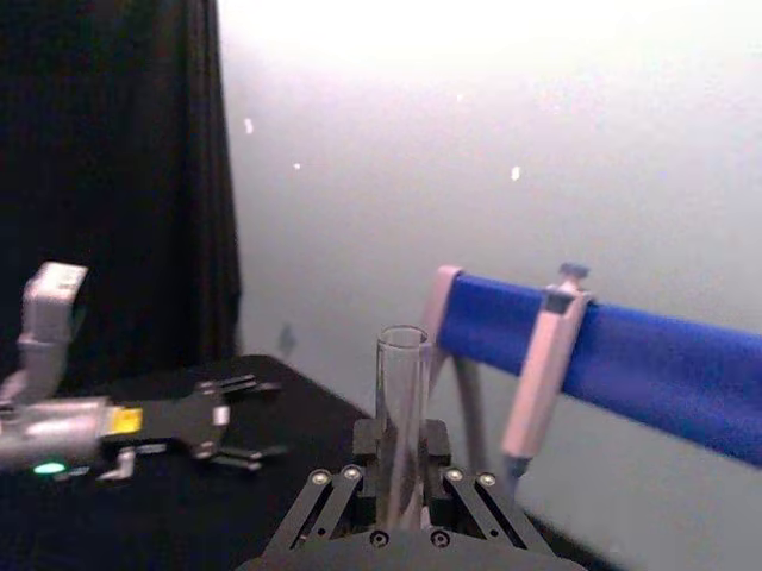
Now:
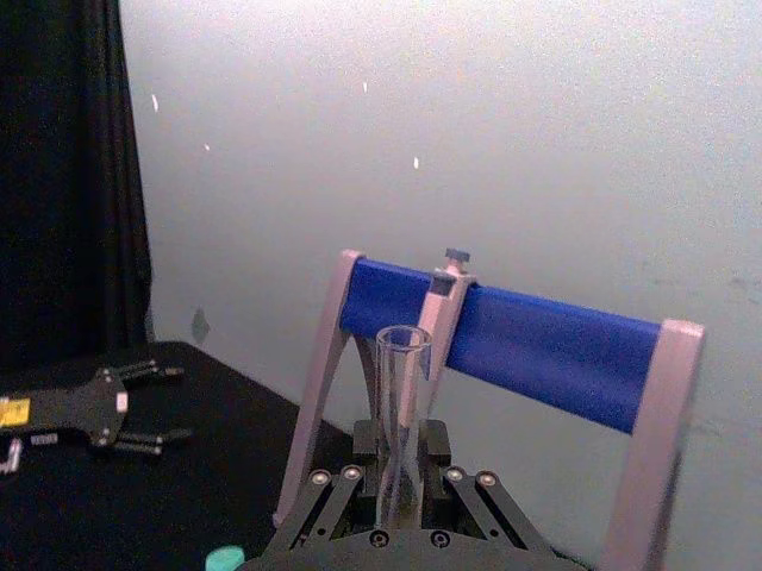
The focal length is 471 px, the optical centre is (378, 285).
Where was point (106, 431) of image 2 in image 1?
[207, 443]
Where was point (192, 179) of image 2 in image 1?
[282, 196]
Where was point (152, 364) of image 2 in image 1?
[250, 378]
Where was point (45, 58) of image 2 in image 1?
[155, 91]
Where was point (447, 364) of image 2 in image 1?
[563, 389]
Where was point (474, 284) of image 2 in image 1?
[592, 302]
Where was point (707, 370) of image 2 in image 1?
out of view
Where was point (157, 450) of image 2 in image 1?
[253, 465]
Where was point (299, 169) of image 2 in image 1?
[389, 184]
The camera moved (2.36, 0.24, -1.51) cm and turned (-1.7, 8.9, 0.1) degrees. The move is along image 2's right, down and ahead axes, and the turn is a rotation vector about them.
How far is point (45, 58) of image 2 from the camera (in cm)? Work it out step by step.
In image 1: (155, 91)
Lens distortion: small
Without the rotation = (155, 91) rotated by (1.7, -8.9, -0.1) degrees = (53, 56)
Shift in x = 53 - 45 = 8 px, too small to triangulate
Depth by eye: about 84.0 cm
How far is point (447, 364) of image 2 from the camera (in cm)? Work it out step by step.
In image 1: (563, 389)
Lens distortion: small
Without the rotation = (563, 389) rotated by (1.7, -8.9, -0.1) degrees = (482, 370)
Shift in x = 482 - 447 = 35 px
Pixels from centre = 482 - 378 = 104 px
Depth = (focal length * move right - pixels from centre * move ahead) / shift = (471 * 2.36 - 104 * (-1.51)) / 35 = (1111.56 - (-157.04)) / 35 = 1268.6 / 35 = 36.2 cm
